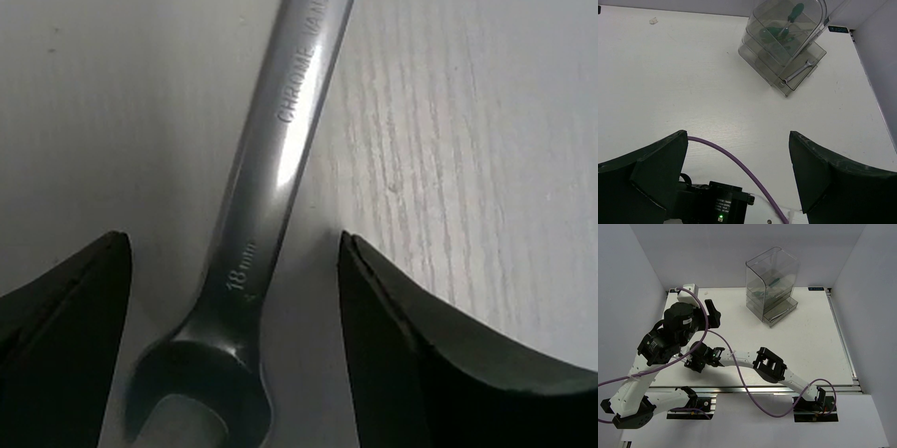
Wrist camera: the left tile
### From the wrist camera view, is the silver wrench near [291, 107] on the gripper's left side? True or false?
False.

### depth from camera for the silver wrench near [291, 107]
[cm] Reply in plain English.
The camera sees the silver wrench near [291, 107] at a depth of 14.4 cm.

